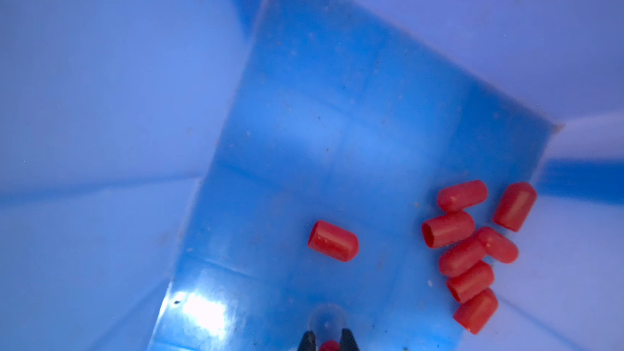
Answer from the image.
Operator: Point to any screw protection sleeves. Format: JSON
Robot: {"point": [467, 249]}
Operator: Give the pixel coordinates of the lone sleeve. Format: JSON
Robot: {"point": [333, 240]}
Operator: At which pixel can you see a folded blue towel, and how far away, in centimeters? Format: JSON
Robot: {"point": null, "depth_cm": null}
